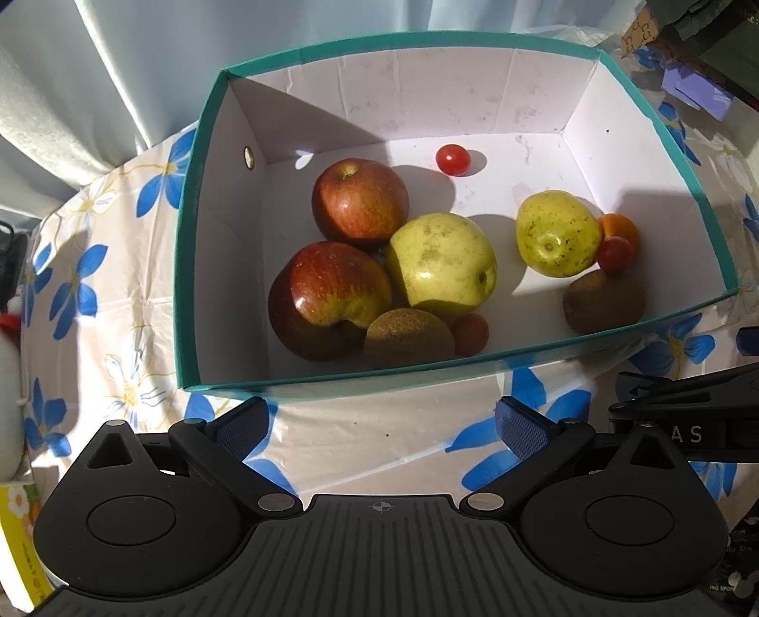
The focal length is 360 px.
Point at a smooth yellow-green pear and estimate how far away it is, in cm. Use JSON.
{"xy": [441, 257], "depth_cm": 18.4}
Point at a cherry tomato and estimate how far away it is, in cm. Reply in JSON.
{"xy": [451, 157], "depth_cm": 24.5}
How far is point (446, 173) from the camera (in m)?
0.259
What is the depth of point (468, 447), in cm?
20.9
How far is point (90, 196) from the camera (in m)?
0.293
